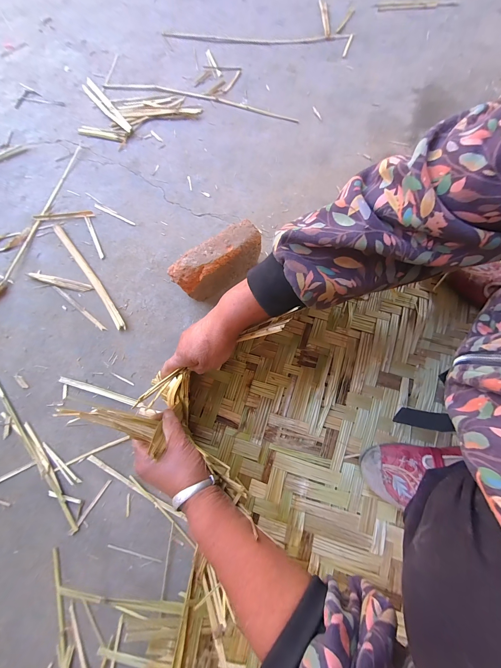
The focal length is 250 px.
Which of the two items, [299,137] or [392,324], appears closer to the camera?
[392,324]

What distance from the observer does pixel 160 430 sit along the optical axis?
1.066ft

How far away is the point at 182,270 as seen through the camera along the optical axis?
0.393m

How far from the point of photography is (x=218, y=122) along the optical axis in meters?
0.591

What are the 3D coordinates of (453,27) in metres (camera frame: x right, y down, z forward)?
(0.525, -0.793, 0.647)

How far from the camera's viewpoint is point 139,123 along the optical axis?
0.581 meters

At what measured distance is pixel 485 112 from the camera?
0.185 meters

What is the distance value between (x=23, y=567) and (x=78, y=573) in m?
0.089

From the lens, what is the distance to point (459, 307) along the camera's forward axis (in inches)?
19.19

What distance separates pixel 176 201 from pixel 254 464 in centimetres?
54.9

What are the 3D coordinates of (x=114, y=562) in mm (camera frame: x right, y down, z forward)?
(-213, 358, 393)

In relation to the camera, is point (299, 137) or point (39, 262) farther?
point (299, 137)

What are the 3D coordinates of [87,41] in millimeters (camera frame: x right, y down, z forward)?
(-419, -751, 644)

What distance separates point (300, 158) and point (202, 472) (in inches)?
25.46

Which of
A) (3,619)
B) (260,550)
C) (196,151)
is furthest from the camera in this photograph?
(196,151)

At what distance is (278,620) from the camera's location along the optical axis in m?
0.212

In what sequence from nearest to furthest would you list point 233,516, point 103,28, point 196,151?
point 233,516 < point 196,151 < point 103,28

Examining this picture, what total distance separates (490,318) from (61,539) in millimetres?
642

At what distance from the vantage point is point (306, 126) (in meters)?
0.587

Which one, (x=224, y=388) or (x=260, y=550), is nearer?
(x=260, y=550)

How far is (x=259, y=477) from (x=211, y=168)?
2.088ft

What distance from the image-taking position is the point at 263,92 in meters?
0.612

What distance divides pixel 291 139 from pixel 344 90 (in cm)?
19.7
